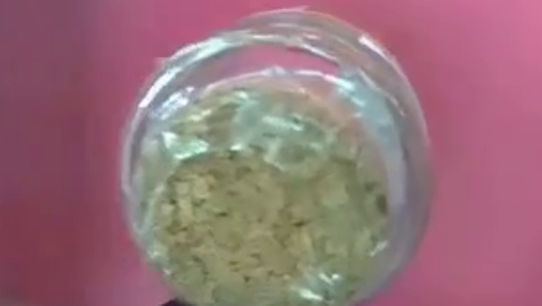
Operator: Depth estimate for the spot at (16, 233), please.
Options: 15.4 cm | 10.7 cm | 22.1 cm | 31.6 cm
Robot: 15.4 cm
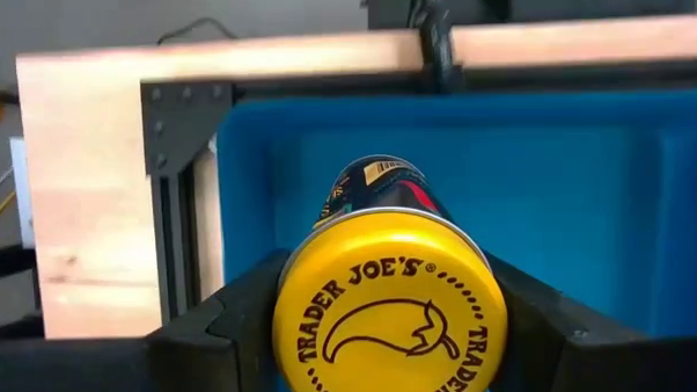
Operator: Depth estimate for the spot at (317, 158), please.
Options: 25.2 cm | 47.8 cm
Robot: 25.2 cm
